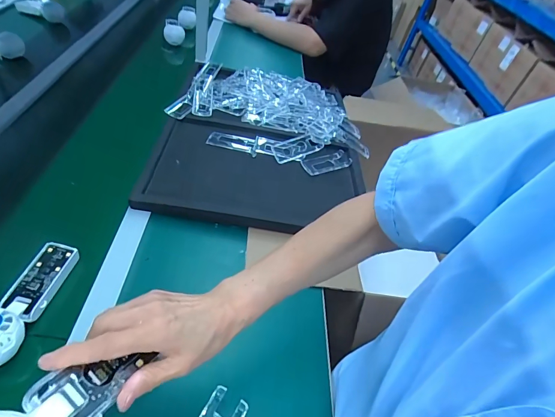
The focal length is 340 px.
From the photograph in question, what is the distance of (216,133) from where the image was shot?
0.745 m

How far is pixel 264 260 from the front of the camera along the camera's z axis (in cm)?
34.8

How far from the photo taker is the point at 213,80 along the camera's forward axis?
2.946 feet

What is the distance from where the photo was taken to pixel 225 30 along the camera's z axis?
129.6cm

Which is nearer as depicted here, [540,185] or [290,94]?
[540,185]

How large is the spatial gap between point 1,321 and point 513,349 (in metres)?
0.480

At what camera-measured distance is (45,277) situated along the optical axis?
1.467 feet

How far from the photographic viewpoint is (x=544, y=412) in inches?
6.43

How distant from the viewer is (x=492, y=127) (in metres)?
0.268

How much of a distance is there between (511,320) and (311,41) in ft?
3.907

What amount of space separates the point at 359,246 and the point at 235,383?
0.227 metres

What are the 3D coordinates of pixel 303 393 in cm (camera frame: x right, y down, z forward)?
(3.1, 22.6, 42.9)

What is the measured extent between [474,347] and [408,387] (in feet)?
0.233

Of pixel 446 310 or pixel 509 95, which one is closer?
pixel 446 310

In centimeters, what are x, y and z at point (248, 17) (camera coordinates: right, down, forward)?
(-12.1, -77.9, 134.3)

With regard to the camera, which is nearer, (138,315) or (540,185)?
(540,185)

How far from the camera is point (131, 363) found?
0.274 meters

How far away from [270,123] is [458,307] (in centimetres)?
63.9

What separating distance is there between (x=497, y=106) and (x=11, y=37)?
7.605 ft

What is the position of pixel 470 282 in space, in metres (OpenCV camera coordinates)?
(0.121, 0.046, 0.224)

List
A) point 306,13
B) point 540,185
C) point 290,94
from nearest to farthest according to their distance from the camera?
1. point 540,185
2. point 290,94
3. point 306,13

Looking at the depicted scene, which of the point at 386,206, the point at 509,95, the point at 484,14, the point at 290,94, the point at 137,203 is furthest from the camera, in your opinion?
the point at 484,14

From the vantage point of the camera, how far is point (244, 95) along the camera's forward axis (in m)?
0.854
